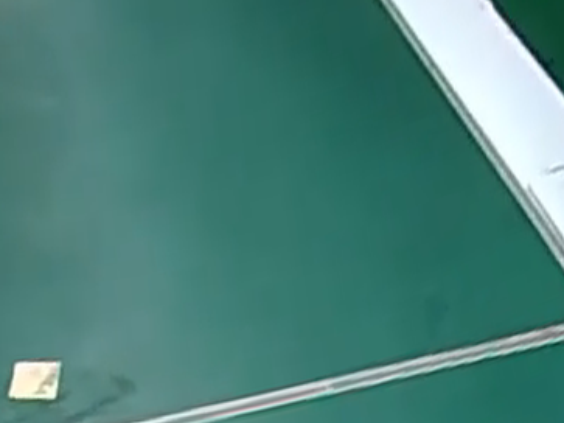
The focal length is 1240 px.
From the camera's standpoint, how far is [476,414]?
391 mm

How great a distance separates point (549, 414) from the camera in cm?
38.9

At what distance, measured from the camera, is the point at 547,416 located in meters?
0.389

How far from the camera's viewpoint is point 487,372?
0.400 meters

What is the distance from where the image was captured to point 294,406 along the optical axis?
0.392 m

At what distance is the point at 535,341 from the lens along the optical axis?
16.12 inches

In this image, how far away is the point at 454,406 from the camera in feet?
1.287
